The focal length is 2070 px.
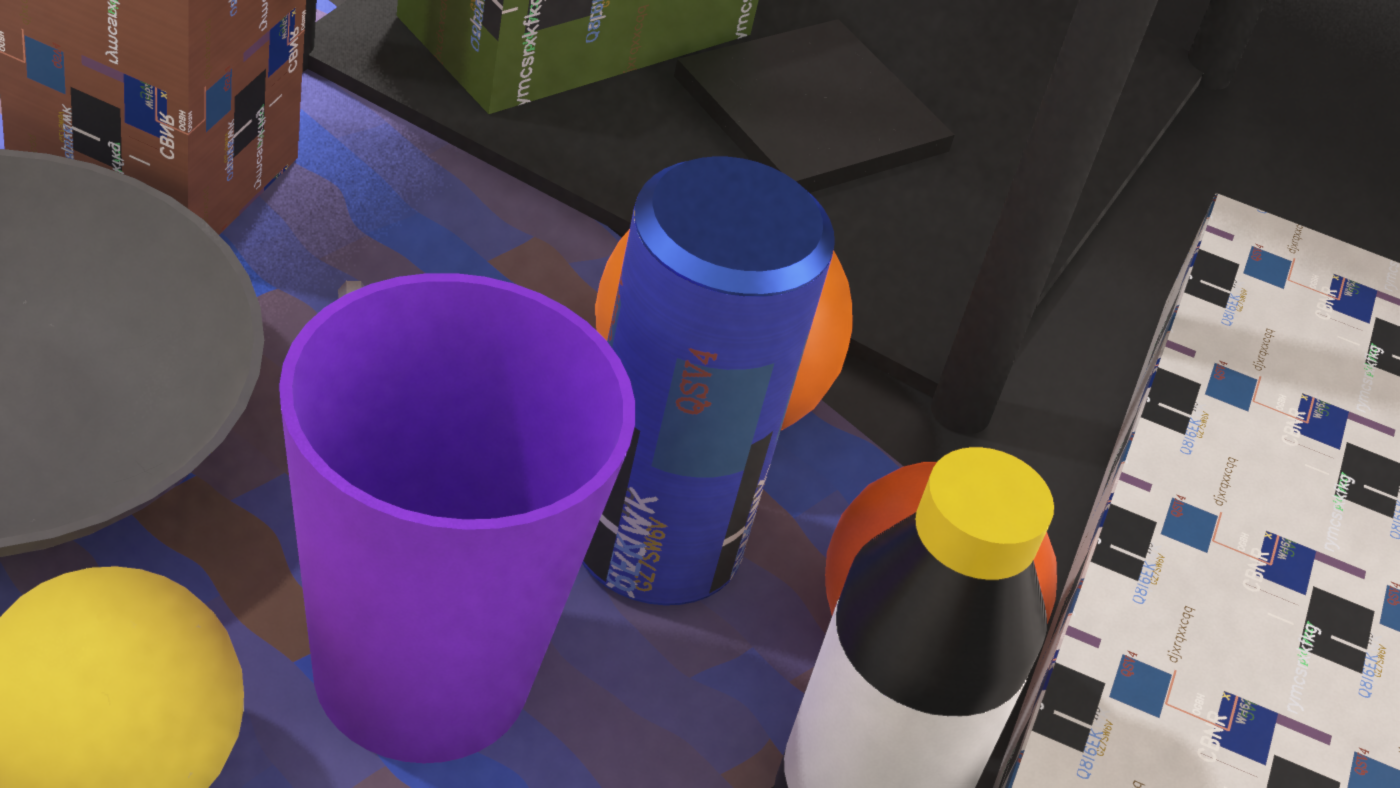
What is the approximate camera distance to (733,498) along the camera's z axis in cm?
58.2

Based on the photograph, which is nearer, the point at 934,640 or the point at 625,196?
the point at 934,640

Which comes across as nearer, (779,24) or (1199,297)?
(1199,297)

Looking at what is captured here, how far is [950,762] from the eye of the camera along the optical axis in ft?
1.708

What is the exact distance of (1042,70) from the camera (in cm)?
83.4

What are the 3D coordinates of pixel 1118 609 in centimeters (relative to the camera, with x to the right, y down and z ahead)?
(11.6, 6.0, 57.4)

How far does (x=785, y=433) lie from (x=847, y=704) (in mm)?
169

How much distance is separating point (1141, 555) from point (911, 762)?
0.112m

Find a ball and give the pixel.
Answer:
(115, 685)

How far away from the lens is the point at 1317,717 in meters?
0.560

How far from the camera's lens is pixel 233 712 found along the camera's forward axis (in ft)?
1.684

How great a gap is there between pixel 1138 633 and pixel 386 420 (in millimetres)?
213

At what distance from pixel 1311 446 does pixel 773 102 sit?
0.245m

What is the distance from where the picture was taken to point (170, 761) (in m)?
0.496

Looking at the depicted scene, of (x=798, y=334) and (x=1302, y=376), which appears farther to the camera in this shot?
(x=1302, y=376)

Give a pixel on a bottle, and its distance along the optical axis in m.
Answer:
(929, 636), 0.493 m

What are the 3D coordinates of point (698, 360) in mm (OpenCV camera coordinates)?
(0, -9, 539)

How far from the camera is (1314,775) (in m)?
0.545

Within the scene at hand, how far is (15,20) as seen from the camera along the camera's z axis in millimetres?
640
